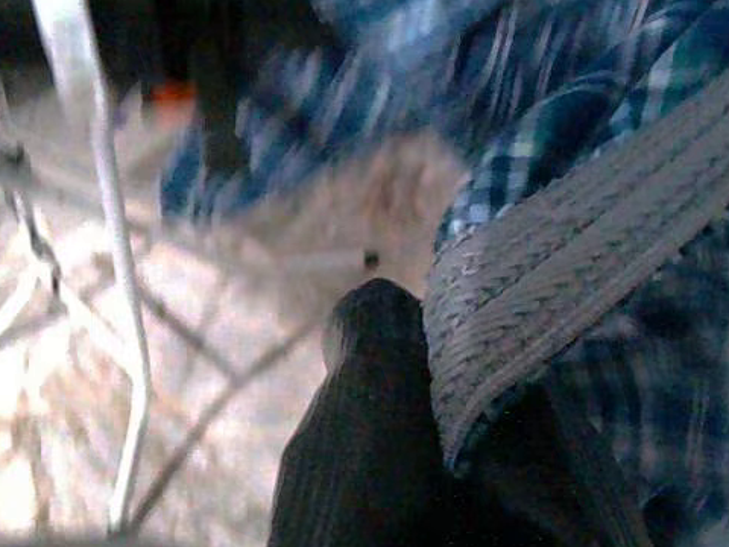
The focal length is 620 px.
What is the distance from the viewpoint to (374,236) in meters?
0.996

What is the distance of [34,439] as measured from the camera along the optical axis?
1024mm

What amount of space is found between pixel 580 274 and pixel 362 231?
947 millimetres

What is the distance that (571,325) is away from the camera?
0.199 ft

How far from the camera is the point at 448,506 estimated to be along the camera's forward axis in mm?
59

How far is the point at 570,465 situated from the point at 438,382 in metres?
0.015

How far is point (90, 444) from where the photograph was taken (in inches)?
39.32

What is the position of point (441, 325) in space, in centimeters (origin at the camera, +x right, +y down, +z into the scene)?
(0.9, 0.6, 6.8)

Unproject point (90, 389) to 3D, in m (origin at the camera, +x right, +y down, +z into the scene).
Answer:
(-0.465, 0.198, 1.046)

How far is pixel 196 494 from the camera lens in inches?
34.94

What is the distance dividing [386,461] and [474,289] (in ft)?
0.069

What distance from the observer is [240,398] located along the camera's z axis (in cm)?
92.1

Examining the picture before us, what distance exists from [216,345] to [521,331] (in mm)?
945

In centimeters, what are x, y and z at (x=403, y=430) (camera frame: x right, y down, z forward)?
(0.4, 1.6, 6.0)

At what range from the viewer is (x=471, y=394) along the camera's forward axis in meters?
0.060

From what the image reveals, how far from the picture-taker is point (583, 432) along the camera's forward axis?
60mm
